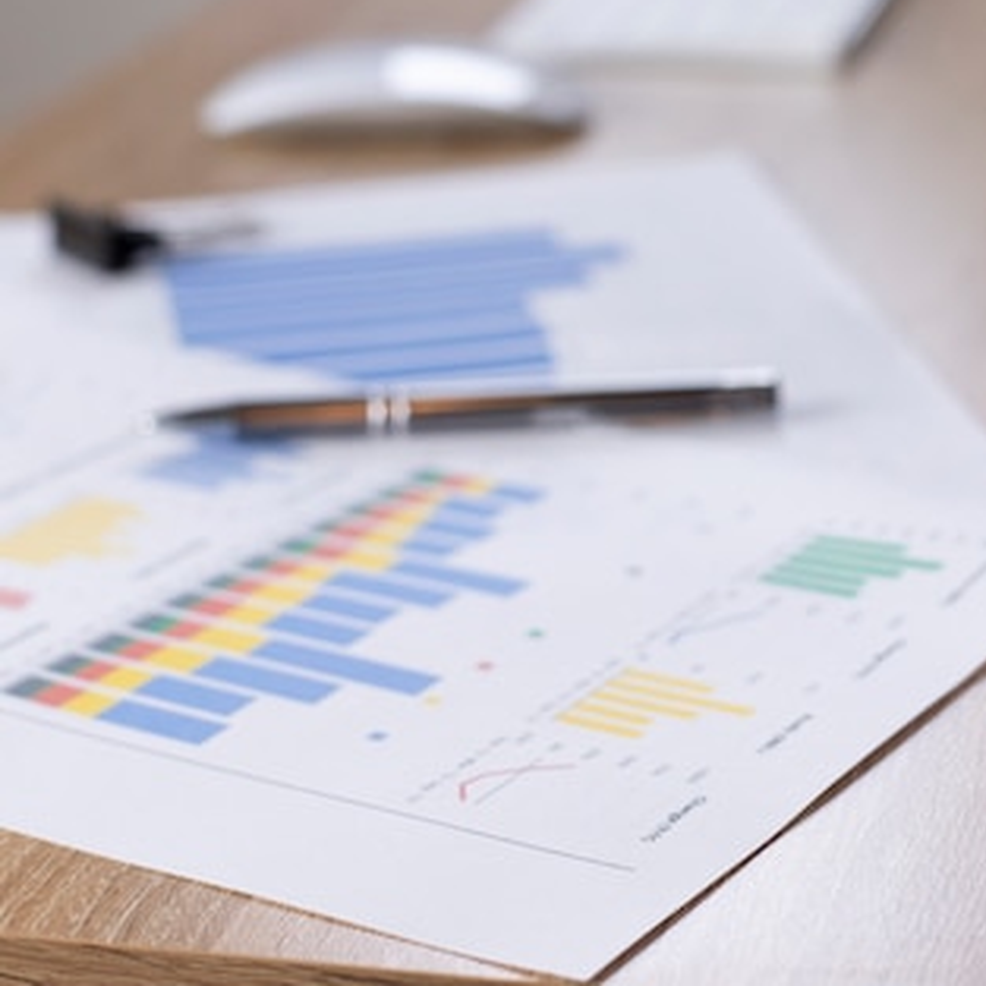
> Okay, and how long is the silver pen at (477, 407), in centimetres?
about 15.7cm
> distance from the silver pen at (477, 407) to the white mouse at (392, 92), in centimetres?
about 27.0cm
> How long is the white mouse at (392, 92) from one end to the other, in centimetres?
about 11.5cm
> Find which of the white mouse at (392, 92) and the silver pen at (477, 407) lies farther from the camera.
the white mouse
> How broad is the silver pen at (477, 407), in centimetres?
about 1.0cm
